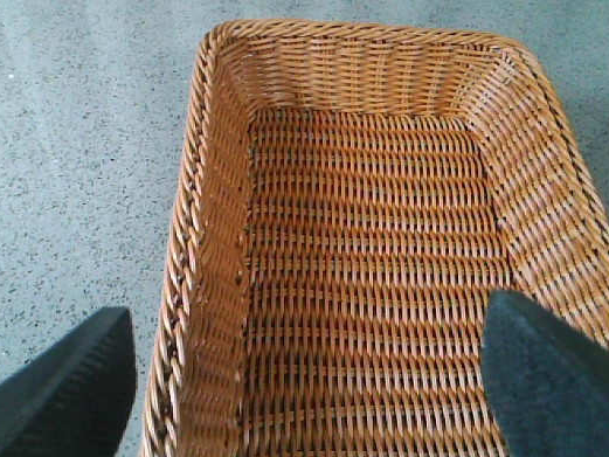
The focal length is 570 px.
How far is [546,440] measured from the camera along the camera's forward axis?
9.2 centimetres

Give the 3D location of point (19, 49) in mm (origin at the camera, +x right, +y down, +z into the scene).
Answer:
(-225, -142, 460)

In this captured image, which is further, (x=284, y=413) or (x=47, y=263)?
(x=47, y=263)

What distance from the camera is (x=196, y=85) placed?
0.366 meters

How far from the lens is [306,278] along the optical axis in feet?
1.150

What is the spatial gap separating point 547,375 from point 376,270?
0.266 meters

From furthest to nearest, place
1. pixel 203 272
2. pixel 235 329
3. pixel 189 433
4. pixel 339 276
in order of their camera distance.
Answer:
pixel 339 276 > pixel 235 329 > pixel 203 272 > pixel 189 433

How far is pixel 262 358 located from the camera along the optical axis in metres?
0.319

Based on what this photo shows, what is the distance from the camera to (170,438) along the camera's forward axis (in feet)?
0.799

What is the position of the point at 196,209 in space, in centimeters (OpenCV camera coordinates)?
(-5.7, -1.0, 30.8)

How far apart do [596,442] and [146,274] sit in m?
0.311

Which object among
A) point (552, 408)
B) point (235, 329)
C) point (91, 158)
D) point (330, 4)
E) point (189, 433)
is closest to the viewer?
point (552, 408)

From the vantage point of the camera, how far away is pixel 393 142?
0.414m

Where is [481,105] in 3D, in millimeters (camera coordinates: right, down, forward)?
(132, -92, 424)

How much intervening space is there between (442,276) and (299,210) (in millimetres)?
100

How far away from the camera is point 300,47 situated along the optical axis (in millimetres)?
405

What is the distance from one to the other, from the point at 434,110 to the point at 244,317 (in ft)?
0.724

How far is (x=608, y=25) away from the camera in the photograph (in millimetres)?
551

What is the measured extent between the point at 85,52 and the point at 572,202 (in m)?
0.379

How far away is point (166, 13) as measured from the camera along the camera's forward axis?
503 mm

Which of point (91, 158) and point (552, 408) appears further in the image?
point (91, 158)

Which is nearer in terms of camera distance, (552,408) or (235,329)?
(552,408)

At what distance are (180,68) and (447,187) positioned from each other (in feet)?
0.766
